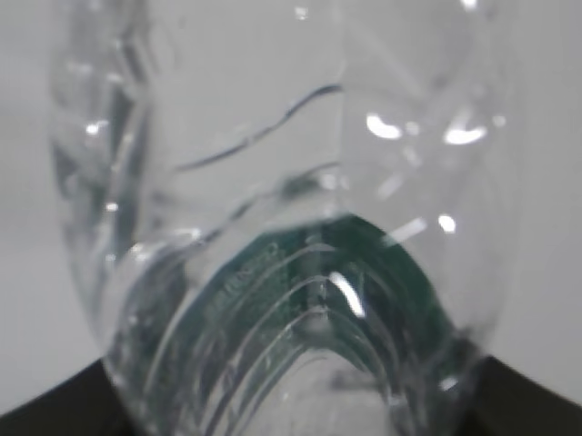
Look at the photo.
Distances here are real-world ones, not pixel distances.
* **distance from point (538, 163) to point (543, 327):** 10.5 centimeters.
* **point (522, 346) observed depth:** 29.0 centimeters.
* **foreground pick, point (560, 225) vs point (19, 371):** Point (560, 225).
